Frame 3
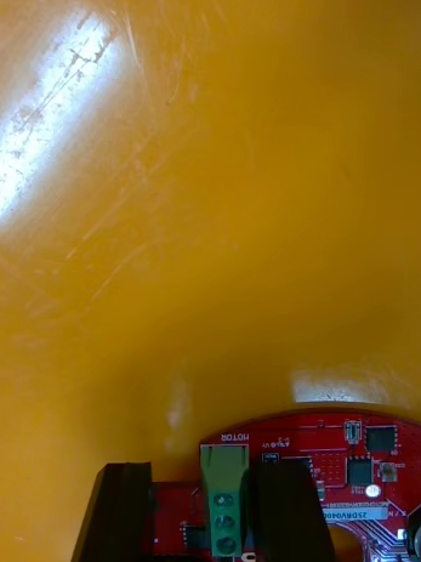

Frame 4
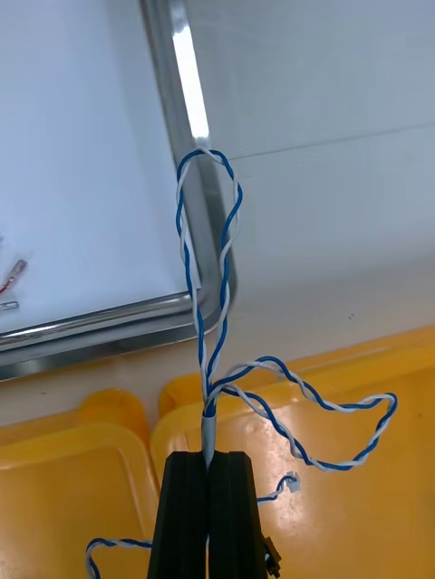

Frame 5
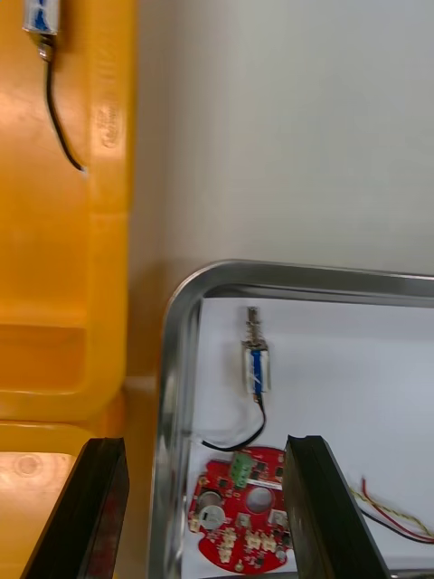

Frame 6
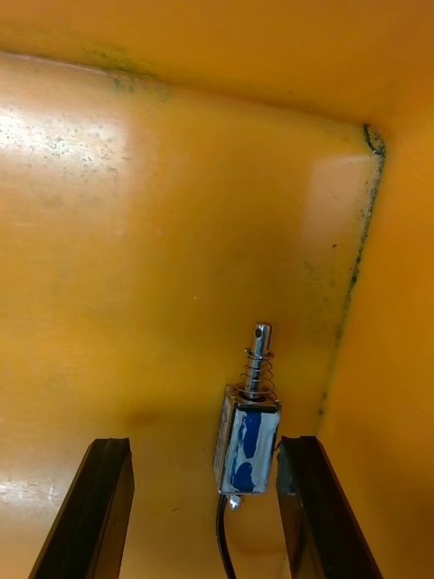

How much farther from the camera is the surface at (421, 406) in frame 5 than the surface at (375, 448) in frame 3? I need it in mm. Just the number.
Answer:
141
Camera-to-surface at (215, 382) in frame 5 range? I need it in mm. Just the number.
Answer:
229
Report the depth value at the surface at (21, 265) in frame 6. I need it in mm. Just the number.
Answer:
103
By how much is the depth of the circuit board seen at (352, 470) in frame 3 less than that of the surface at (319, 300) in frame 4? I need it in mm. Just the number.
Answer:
181
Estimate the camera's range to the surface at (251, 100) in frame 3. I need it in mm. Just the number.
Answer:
79
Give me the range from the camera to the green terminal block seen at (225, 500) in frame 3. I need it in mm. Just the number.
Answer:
95
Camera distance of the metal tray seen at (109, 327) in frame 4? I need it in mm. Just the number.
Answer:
255
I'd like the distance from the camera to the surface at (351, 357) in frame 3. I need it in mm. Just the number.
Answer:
99
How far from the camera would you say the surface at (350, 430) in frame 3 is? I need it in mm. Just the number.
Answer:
105
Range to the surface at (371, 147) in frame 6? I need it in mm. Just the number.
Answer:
107
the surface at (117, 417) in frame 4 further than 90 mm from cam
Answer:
yes
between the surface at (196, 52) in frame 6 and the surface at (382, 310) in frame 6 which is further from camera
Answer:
surface at (382, 310) in frame 6
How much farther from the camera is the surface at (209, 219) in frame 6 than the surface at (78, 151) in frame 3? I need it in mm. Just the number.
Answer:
23
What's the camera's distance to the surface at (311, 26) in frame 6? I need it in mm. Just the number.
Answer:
64
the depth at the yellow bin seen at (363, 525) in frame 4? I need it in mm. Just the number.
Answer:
321
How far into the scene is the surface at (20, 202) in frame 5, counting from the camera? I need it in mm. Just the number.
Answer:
198
